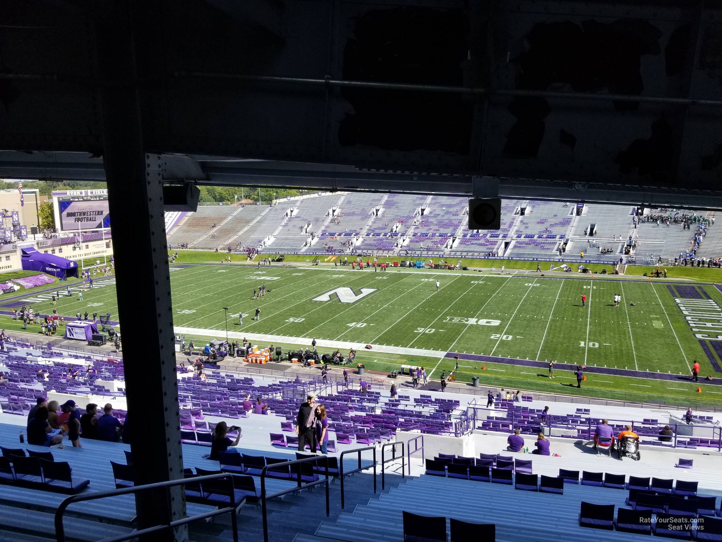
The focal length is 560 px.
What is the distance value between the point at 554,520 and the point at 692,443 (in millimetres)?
9394

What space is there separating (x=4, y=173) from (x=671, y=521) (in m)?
11.2

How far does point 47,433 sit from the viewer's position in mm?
9875

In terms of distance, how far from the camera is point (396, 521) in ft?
22.4

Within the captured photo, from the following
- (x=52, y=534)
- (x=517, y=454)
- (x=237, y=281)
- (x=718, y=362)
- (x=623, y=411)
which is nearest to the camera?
(x=52, y=534)

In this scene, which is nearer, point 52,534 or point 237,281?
point 52,534

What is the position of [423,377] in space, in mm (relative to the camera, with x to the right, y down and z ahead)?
(2767, 4714, 24641)

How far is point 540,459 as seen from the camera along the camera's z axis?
511 inches

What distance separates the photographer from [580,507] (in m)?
8.38

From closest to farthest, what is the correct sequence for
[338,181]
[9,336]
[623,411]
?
[338,181] → [623,411] → [9,336]

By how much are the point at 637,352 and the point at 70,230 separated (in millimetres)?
60483

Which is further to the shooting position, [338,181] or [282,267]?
[282,267]

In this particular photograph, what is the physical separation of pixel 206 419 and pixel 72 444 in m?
6.82

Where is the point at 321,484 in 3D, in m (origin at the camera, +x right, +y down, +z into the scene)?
(-0.63, 3.36, 8.77)

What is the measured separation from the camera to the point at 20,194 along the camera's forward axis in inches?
2906

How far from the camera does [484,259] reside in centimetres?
5922

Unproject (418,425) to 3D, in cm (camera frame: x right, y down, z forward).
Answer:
(159, 426, 1534)

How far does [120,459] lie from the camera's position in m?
8.74

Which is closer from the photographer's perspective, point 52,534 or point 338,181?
point 52,534

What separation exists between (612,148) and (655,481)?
7.29 metres

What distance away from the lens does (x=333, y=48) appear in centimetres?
537

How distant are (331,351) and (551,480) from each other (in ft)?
66.7

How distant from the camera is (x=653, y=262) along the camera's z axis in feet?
175
